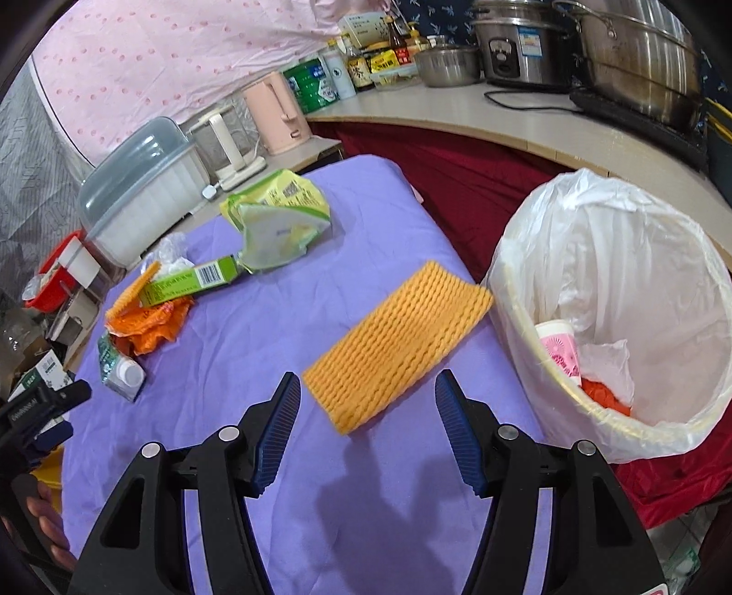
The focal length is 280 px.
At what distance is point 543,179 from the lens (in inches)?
12.48

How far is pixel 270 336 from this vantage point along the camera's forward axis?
23.9 cm

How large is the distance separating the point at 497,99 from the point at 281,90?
52.3cm

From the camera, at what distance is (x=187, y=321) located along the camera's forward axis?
0.290 meters

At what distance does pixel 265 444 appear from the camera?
0.073 m

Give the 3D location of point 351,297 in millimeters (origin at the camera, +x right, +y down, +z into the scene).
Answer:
(-15, -8, 242)

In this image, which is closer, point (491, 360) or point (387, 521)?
point (387, 521)

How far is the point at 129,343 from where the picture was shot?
0.898ft

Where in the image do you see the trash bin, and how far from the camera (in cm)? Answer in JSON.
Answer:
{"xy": [540, 362], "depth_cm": 13.7}

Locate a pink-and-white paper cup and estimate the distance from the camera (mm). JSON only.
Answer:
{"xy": [561, 346], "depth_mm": 286}

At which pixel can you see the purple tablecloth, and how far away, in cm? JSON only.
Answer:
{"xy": [256, 321], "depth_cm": 25.6}

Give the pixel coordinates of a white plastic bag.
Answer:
[641,256]

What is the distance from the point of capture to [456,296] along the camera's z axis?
197 millimetres

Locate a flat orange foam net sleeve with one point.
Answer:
(398, 343)

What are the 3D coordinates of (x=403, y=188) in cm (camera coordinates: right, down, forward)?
(4.5, -15.1, 33.6)

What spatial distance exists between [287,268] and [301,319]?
78 mm

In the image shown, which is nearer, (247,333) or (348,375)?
(348,375)

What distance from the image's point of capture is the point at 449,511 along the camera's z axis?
125 millimetres

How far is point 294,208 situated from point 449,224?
20.95 inches

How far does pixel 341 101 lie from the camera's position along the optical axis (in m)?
0.738

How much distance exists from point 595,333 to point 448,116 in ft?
1.345

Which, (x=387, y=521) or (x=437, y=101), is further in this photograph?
(x=437, y=101)
